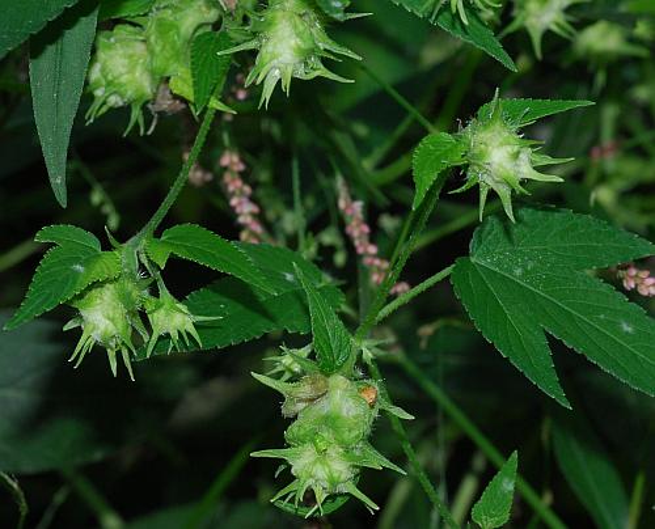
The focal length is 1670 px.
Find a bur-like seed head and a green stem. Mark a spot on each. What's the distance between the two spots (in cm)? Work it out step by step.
Bur-like seed head: pixel (501, 159), depth ≈ 27.0 cm
Green stem: pixel (401, 255), depth ≈ 29.1 cm
Difference in the image plane ≈ 2.2 cm
Depth difference = 29.1 − 27.0 = 2.1 cm
Distance = √(difference in the image plane² + depth difference²) = √(2.2² + 2.1²) = 3.0 cm
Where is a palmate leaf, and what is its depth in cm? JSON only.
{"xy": [254, 301], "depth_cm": 30.5}
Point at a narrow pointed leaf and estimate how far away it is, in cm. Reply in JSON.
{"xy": [205, 253], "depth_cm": 27.9}
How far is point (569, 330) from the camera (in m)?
0.294
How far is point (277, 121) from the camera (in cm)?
39.5
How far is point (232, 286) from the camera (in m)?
0.305
